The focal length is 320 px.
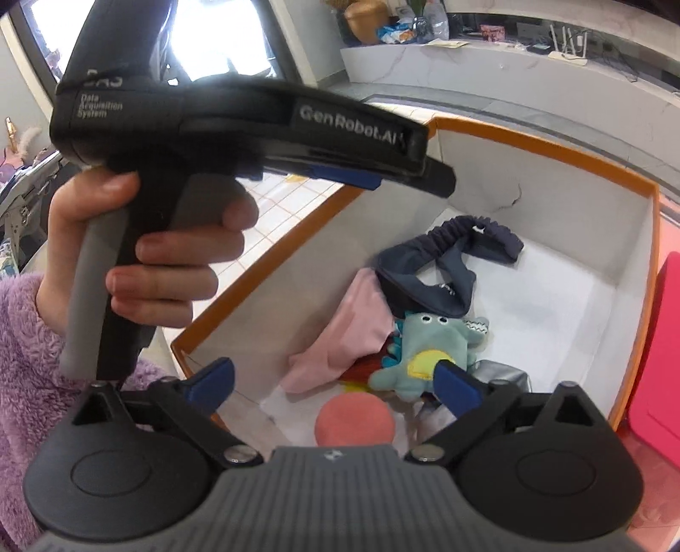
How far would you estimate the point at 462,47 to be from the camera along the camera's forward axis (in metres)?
1.216

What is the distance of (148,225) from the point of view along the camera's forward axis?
0.363ft

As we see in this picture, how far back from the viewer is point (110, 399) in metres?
0.071

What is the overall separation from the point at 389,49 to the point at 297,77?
0.817 m

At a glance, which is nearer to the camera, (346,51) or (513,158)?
(513,158)

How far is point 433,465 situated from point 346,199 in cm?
19.9

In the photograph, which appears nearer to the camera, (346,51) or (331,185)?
(331,185)

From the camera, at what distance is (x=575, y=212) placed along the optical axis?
0.645 feet

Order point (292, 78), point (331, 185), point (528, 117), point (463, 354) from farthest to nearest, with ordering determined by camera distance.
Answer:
point (292, 78) → point (528, 117) → point (331, 185) → point (463, 354)

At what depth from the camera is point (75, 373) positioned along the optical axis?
111 millimetres

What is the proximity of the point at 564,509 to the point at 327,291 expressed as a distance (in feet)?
0.738

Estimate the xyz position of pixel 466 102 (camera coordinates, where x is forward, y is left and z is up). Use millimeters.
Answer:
(1367, -687, 960)

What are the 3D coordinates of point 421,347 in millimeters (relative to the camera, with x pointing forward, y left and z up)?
(207, -58, -41)

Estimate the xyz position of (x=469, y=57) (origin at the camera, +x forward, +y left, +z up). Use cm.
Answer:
(123.4, -70.2, 119.1)

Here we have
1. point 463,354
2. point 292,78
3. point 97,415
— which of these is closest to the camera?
point 97,415

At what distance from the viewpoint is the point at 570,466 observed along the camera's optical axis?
0.047 meters

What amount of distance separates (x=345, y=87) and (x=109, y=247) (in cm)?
241.2

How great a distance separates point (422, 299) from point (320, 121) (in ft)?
0.567

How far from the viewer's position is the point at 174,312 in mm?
129

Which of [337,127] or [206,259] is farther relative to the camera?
[206,259]

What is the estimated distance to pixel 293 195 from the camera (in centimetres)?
44.7

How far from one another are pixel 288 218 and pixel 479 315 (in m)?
0.271

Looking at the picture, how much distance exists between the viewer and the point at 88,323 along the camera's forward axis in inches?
4.31
